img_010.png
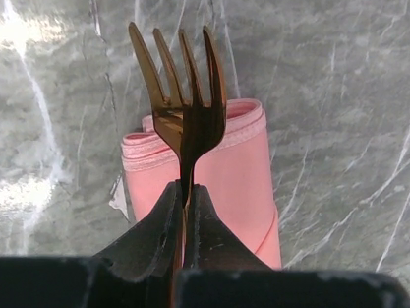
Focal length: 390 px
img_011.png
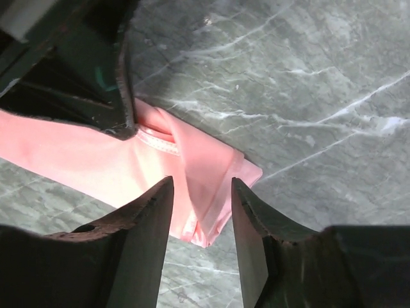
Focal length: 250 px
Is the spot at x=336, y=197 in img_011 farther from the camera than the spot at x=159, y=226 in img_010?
yes

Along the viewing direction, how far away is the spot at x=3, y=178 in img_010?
21.1 centimeters

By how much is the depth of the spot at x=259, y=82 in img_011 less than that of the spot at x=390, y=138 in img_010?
9.8 centimeters

